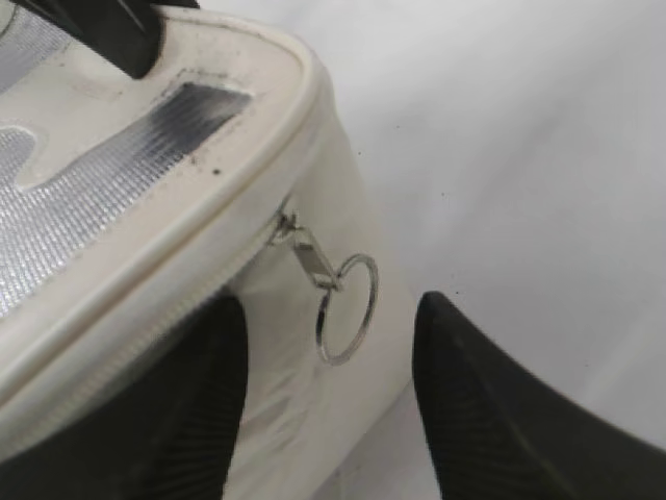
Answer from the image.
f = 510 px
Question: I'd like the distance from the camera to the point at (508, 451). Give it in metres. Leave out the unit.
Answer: 0.064

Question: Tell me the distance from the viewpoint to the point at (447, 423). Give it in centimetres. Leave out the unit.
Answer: 9.4

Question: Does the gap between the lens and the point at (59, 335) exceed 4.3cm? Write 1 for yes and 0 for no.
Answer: 1

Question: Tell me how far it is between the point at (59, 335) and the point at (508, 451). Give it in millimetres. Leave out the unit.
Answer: 78

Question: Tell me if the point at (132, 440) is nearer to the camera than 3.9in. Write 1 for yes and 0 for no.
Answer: 1

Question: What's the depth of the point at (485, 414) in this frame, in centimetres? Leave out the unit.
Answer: 7.4

